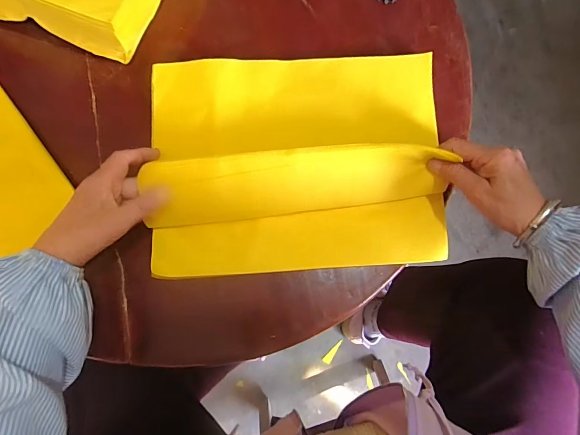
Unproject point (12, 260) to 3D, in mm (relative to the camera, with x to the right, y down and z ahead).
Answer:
(-235, 36, 292)

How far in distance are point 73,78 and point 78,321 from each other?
1.045 ft

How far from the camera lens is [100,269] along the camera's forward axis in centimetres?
40.6

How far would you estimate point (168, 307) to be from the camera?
1.363 feet

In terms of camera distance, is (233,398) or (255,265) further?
(233,398)

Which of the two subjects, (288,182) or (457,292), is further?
(457,292)

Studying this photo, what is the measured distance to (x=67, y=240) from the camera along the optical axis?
311 mm

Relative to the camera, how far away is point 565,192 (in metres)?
1.069

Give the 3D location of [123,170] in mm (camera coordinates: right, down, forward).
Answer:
(-178, -50, 369)

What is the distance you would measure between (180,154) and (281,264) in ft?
0.610

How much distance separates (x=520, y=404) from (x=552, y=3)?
137.4 centimetres

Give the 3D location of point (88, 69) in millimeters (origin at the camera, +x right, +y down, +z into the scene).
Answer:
(-264, -193, 453)

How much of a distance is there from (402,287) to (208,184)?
414 millimetres

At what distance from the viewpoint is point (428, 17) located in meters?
0.485

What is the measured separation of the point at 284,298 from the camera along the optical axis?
0.416 meters

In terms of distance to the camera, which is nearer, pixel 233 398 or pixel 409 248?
pixel 409 248

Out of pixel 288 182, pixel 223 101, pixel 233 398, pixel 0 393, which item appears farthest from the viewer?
pixel 233 398

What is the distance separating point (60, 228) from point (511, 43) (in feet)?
4.167

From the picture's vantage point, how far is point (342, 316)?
41.9cm

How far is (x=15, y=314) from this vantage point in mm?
276

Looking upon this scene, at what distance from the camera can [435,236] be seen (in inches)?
16.98

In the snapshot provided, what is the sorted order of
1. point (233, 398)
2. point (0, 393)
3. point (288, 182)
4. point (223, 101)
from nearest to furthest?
point (0, 393)
point (288, 182)
point (223, 101)
point (233, 398)

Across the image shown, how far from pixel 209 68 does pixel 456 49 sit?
33.5 cm
